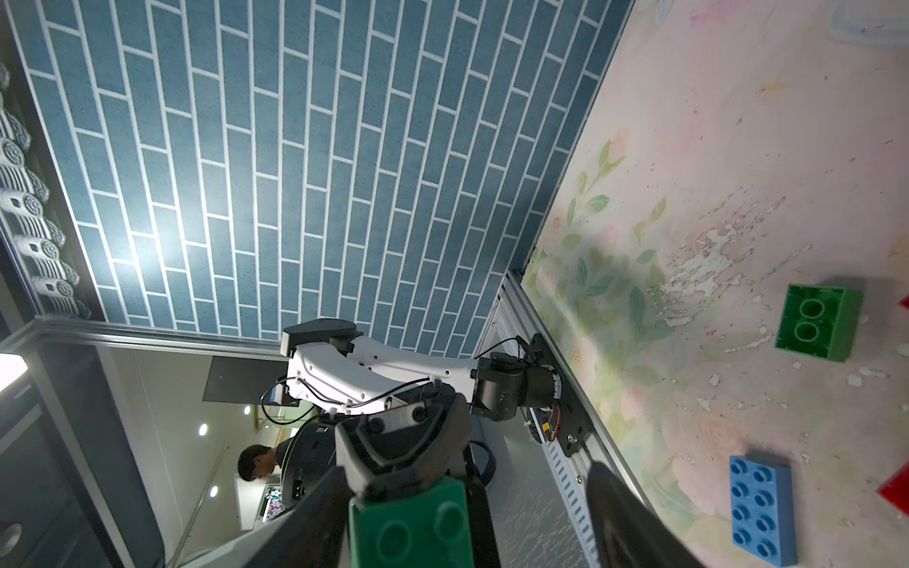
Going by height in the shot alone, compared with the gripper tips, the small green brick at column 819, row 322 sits higher.
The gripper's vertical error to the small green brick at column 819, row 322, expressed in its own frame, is 30 millimetres down.
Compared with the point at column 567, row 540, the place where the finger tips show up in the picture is higher.
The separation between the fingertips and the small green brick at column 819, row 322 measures 289 millimetres.
